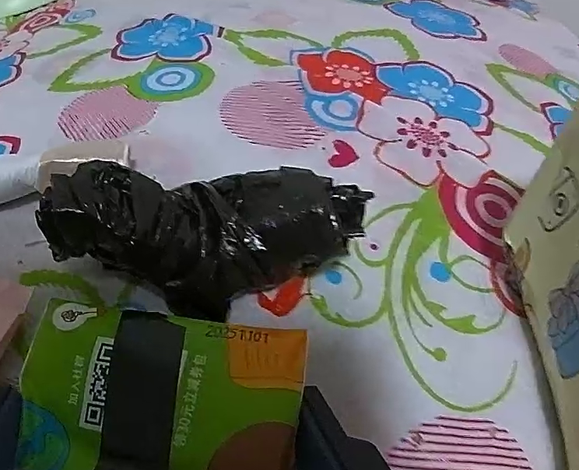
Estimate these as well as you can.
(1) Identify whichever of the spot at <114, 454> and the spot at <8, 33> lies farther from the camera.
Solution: The spot at <8, 33>
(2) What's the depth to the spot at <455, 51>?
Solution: Roughly 30.9 cm
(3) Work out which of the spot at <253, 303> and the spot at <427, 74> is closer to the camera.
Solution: The spot at <253, 303>
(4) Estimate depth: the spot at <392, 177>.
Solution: Roughly 20.6 cm
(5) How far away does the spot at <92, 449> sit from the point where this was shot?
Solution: Roughly 9.4 cm
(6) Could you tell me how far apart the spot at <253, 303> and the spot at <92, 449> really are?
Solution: Roughly 7.4 cm
